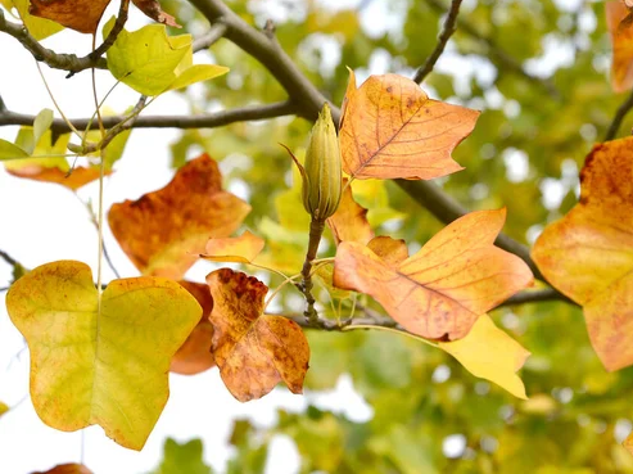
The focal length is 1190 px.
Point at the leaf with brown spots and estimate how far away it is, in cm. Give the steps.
Position in the image: (439, 276)
Endpoints: (339, 287), (527, 266)
Apparent size = √((527 − 339)² + (287 − 266)²) = 189 px
Physical size ≈ 9.0 cm
Depth = focal length × physical size ÷ apparent size = 1190 × 9.0 ÷ 189 = 56.7 cm
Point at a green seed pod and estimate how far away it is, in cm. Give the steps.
Position in the image: (322, 168)
Endpoints: (320, 220), (325, 104)
Apparent size = √((325 − 320)² + (220 − 104)²) = 116 px
Physical size ≈ 5.9 cm
Depth = focal length × physical size ÷ apparent size = 1190 × 5.9 ÷ 116 = 60.5 cm
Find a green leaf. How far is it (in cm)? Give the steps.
Position in the image: (99, 346)
Endpoints: (27, 274), (161, 410)
Apparent size = √((161 − 27)² + (410 − 274)²) = 191 px
Physical size ≈ 10.3 cm
Depth = focal length × physical size ÷ apparent size = 1190 × 10.3 ÷ 191 = 64.2 cm
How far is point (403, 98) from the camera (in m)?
0.652
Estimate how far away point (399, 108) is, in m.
0.652
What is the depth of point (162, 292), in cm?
63.9
